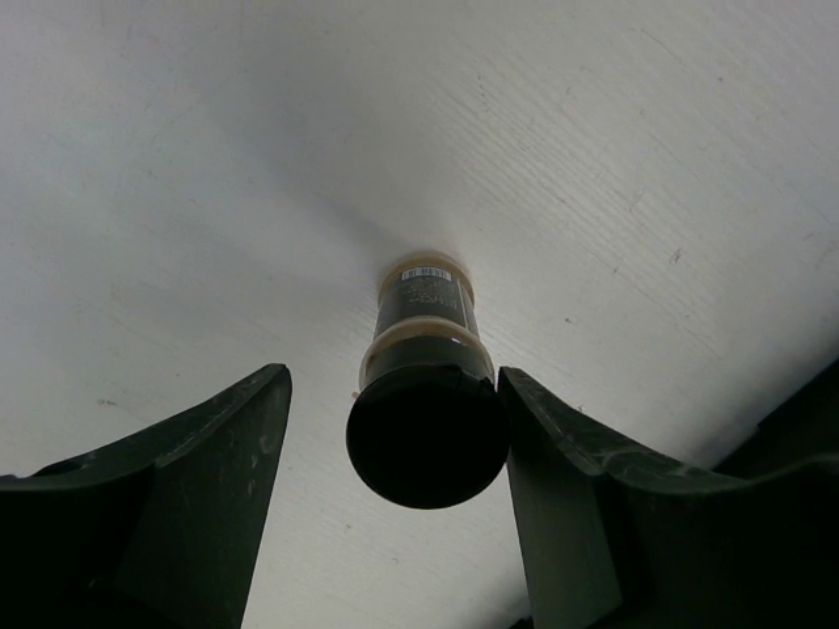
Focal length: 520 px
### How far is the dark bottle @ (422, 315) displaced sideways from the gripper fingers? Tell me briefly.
It comes to 0.009 metres right.

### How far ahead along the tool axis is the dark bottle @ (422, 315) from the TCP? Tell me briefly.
0.021 metres from the fingertips.

